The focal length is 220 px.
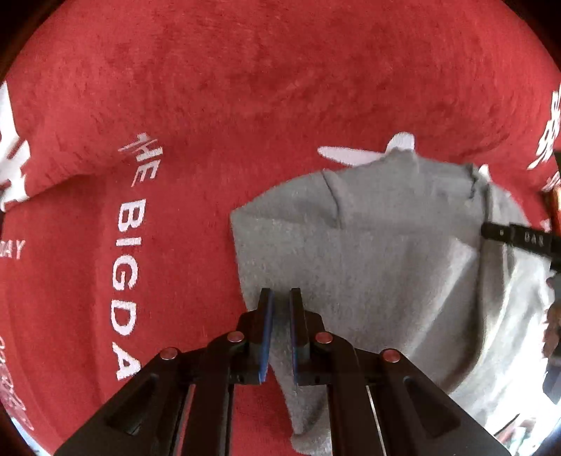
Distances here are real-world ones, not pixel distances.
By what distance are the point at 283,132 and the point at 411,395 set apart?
0.200m

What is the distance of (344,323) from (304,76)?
158 millimetres

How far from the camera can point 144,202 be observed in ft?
0.521

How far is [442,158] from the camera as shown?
0.663 feet

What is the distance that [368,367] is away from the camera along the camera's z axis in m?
0.064

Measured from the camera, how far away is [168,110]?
0.371 ft

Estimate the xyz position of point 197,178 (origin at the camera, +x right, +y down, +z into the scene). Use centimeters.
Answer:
(-6.9, -5.0, 16.6)

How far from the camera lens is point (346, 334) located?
0.381 feet

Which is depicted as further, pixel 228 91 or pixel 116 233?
pixel 116 233

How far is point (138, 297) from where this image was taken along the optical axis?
133mm

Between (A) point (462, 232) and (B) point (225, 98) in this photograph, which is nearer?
(B) point (225, 98)

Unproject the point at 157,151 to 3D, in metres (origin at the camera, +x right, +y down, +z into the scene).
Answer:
(-0.121, -0.085, 0.174)

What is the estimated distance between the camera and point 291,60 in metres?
0.097

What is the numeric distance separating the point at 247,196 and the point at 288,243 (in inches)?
2.09

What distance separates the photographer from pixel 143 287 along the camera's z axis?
0.444 ft

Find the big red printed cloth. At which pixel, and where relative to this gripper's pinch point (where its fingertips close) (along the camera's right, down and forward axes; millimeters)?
[245,88], offset (-23, -132, -16)

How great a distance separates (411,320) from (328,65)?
0.581 ft

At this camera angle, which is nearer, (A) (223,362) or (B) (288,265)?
(A) (223,362)
